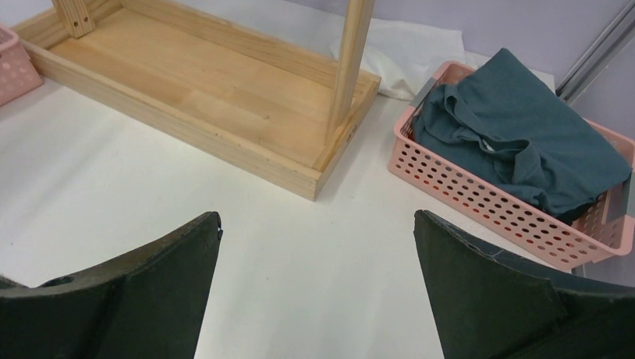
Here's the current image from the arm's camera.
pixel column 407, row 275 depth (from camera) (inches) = 16
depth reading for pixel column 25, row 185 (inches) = 17
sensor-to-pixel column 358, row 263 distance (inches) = 16
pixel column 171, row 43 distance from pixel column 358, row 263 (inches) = 21
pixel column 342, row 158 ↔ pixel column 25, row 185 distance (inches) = 17
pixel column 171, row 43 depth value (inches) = 25
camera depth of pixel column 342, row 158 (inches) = 20
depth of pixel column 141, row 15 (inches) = 26
